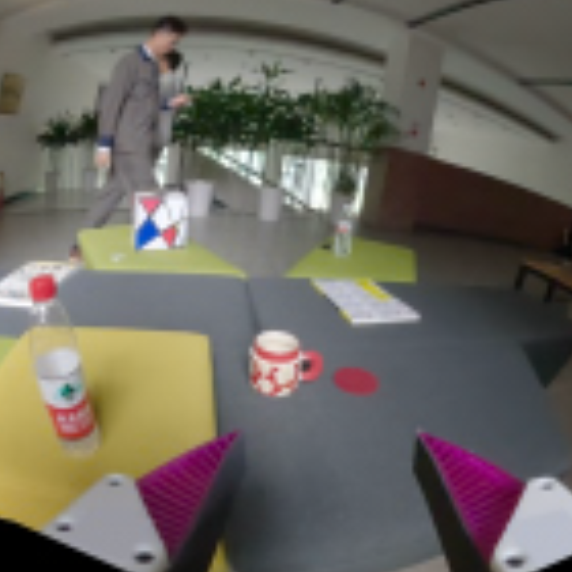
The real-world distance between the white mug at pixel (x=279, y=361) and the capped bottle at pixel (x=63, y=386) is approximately 1.2 ft.
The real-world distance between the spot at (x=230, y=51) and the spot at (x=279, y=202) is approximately 14.1 ft.
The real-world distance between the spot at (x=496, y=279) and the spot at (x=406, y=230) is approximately 6.5 ft.
